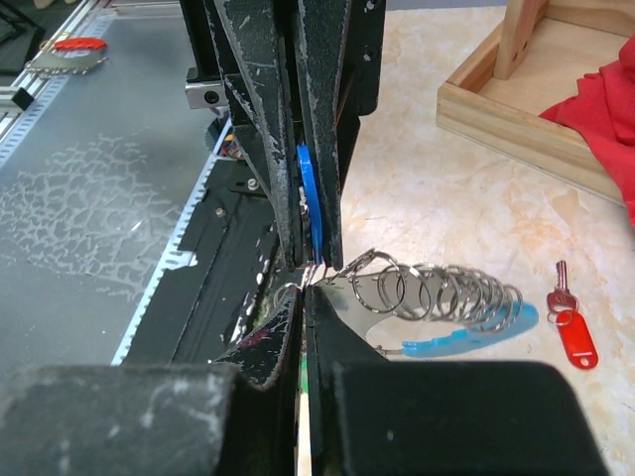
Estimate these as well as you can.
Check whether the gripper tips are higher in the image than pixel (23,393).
yes
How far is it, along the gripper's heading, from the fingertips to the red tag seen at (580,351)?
5 centimeters
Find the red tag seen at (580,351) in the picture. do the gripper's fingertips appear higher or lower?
higher
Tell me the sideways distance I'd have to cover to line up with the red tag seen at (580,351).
right by 22 centimeters
